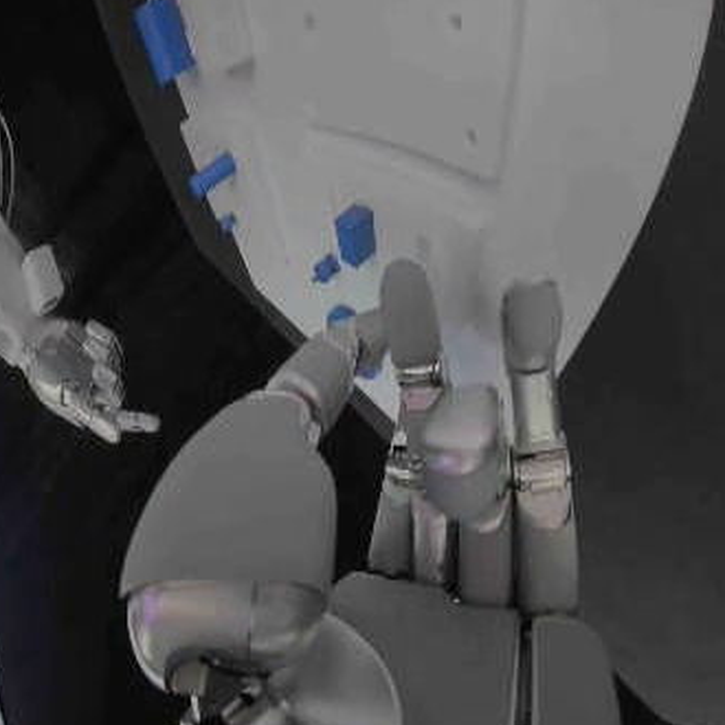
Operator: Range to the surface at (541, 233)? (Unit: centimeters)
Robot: Roughly 10.0 centimeters
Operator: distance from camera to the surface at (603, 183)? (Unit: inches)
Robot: Roughly 2.9 inches
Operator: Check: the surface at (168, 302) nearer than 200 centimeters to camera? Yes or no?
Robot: Yes
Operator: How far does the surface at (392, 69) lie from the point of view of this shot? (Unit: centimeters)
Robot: Roughly 9.7 centimeters
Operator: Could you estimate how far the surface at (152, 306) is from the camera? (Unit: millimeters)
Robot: Roughly 952 millimeters
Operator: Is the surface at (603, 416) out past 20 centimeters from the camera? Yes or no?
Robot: No
